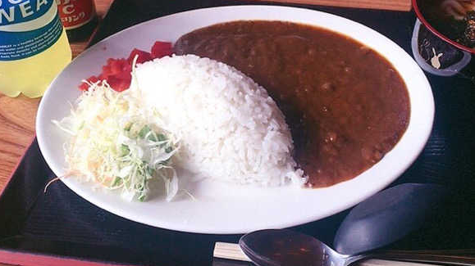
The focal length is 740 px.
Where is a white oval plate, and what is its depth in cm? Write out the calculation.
Pixel: (226, 196)
Edges: (35, 127), (429, 133)
Size in the image = √((429 - 35)² + (133 - 127)²) = 394 px
True size ≈ 25.4 cm
Distance from the camera = focal length · true size / size in the image = 740 · 25.4 / 394 = 47.7 cm
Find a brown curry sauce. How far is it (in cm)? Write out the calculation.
Pixel: (316, 91)
Edges: (217, 24), (395, 143)
Size in the image = √((395 - 217)² + (143 - 24)²) = 214 px
True size ≈ 15.8 cm
Distance from the camera = focal length · true size / size in the image = 740 · 15.8 / 214 = 54.6 cm
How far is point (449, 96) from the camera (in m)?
0.531
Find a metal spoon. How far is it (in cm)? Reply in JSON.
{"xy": [332, 263], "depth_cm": 43.0}
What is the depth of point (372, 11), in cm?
62.6
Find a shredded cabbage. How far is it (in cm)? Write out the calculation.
Pixel: (121, 142)
Edges: (76, 103), (175, 195)
Size in the image = √((175 - 76)² + (195 - 103)²) = 135 px
True size ≈ 8.8 cm
Distance from the camera = focal length · true size / size in the image = 740 · 8.8 / 135 = 48.2 cm
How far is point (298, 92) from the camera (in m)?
0.544
